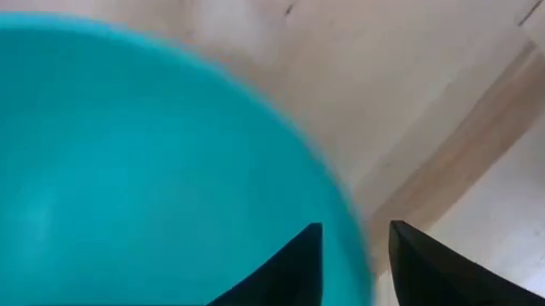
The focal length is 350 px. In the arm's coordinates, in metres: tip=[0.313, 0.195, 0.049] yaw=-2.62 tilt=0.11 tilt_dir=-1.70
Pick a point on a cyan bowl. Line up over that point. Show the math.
Cyan bowl: at (134, 173)
Going straight down, the gripper lands at: (337, 190)
Offset right in the picture ≈ -0.090 m
Offset up in the picture ≈ 0.009 m
Picture right, in the arm's axes = (cos(yaw), sin(yaw)) = (cos(-2.62), sin(-2.62)) = (-0.867, -0.498)
Picture up, in the arm's axes = (-sin(yaw), cos(yaw)) = (0.498, -0.867)
Move = offset right × picture right + offset up × picture up = -0.090 × (-0.867, -0.498) + 0.009 × (0.498, -0.867) = (0.083, 0.037) m
Target = tip + move = (0.313, 0.195) + (0.083, 0.037) = (0.396, 0.232) m
Distance to move = √(0.083² + 0.037²) = 0.091 m
Lined up before moving (within 0.02 m)? 0.091 ≥ 0.02, so no
